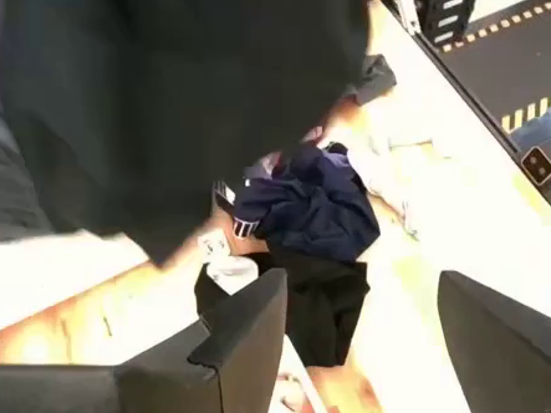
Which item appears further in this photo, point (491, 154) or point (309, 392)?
point (491, 154)

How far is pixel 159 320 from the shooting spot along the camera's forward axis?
1.650 ft

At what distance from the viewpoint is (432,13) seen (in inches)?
30.45

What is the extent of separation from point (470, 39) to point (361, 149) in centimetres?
152.7

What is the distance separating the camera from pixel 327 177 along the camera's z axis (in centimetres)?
50.5

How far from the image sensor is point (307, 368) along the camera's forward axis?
1.485 ft

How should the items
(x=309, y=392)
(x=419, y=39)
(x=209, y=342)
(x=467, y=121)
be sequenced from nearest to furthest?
(x=209, y=342) < (x=309, y=392) < (x=467, y=121) < (x=419, y=39)

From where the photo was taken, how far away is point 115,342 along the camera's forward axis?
0.499 m

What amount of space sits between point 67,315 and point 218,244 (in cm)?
19.9

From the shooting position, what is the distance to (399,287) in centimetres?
47.7

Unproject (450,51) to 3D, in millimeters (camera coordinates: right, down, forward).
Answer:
(767, -678, 1685)

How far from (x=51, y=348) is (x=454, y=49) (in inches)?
70.84

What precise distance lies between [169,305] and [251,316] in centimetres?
46.4

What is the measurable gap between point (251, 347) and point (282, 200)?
16.12 inches

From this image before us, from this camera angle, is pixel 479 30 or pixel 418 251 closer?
pixel 418 251

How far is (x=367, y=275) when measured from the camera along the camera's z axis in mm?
490

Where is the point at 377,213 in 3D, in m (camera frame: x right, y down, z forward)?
(0.136, 0.009, 0.524)

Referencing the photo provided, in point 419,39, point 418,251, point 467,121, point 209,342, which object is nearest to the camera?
point 209,342

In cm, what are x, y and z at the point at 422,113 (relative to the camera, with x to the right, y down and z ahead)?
(21.9, -13.8, 57.9)

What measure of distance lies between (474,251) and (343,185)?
18.6cm

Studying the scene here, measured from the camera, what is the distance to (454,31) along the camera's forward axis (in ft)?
2.742

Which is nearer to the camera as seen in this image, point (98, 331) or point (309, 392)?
point (309, 392)

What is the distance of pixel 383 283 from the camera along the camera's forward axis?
0.483 metres
